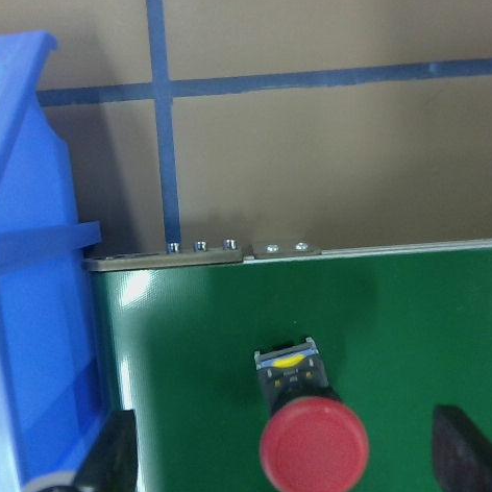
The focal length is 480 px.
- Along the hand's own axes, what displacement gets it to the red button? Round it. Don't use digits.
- Two centimetres to the right / three centimetres down / three centimetres forward
